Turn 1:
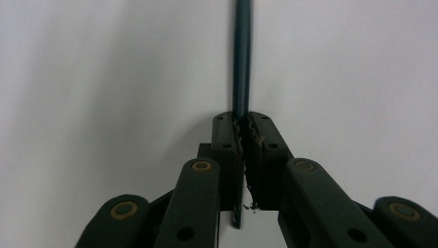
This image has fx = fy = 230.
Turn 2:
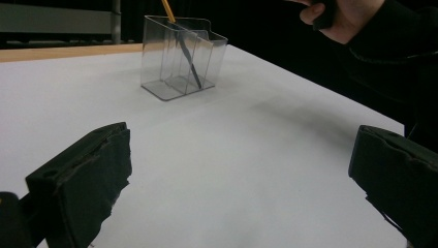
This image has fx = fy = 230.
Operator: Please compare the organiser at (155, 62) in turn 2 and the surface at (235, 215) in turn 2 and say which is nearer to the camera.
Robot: Of the organiser at (155, 62) in turn 2 and the surface at (235, 215) in turn 2, the one in front from the camera's view is the surface at (235, 215) in turn 2.
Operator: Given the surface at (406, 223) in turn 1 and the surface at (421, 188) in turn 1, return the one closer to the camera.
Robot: Between the surface at (406, 223) in turn 1 and the surface at (421, 188) in turn 1, the lens is nearest to the surface at (406, 223) in turn 1.
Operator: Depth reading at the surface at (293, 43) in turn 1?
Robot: The surface at (293, 43) in turn 1 appears at a camera distance of 101 millimetres.
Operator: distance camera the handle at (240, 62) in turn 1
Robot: The handle at (240, 62) in turn 1 has a depth from the camera of 100 millimetres.
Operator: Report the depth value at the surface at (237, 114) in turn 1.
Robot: The depth of the surface at (237, 114) in turn 1 is 101 millimetres.
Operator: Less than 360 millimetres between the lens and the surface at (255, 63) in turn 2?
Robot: nope
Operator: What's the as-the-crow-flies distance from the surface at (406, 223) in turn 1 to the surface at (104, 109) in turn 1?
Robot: Going straight from the surface at (406, 223) in turn 1 to the surface at (104, 109) in turn 1 covers 116 millimetres.
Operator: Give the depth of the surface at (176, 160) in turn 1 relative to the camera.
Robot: The photo places the surface at (176, 160) in turn 1 at a depth of 111 millimetres.
